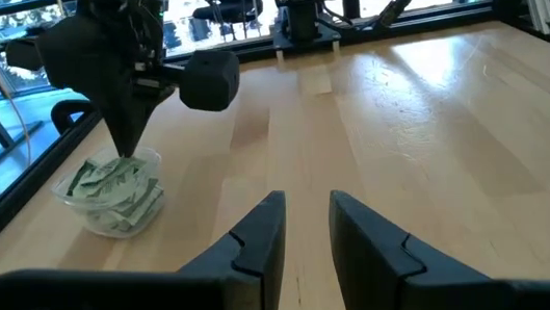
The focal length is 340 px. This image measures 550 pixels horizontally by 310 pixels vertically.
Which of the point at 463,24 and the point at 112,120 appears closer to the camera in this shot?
the point at 112,120

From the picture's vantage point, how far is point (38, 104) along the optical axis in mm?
3113

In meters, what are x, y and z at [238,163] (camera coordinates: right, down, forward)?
(-0.042, 0.010, 0.384)

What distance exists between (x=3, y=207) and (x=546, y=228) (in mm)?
510

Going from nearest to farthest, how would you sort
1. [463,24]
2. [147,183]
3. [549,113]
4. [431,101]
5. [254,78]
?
[147,183] → [549,113] → [431,101] → [254,78] → [463,24]

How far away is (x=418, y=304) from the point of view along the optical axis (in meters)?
0.05

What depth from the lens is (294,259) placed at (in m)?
0.27

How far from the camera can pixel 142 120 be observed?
30.8cm

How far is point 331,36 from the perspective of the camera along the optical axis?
641 millimetres

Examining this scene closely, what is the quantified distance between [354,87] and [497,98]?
180 mm

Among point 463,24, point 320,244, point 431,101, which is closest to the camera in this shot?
point 320,244

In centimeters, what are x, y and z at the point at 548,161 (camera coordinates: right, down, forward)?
(24.9, 0.6, 31.0)

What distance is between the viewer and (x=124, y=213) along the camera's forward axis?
0.963 ft

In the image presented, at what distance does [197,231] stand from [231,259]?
0.26 meters

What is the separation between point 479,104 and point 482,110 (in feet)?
0.05

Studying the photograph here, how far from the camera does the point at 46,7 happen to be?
9.369ft

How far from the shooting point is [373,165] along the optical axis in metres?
0.34

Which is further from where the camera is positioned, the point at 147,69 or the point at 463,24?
the point at 463,24

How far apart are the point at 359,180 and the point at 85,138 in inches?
16.26

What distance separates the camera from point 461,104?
0.41 metres

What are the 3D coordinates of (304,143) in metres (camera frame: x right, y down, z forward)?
(0.034, -0.014, 0.399)

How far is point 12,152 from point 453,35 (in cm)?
292.9

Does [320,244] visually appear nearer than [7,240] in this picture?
Yes
